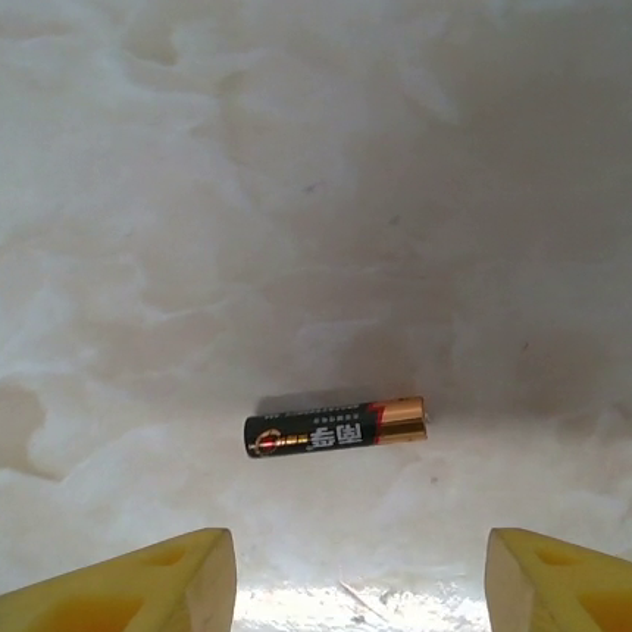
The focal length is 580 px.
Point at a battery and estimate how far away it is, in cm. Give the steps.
Position in the image: (381, 421)
Endpoints: (244, 439), (425, 417)
Size in pixels = sqrt((425 - 244)^2 + (439 - 417)^2) = 182 px
Real size ≈ 4.2 cm
Depth = focal length * real size / size in pixels = 580 * 4.2 / 182 = 13.4 cm
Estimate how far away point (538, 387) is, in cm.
13.7
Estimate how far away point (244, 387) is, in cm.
14.5
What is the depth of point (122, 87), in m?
0.14
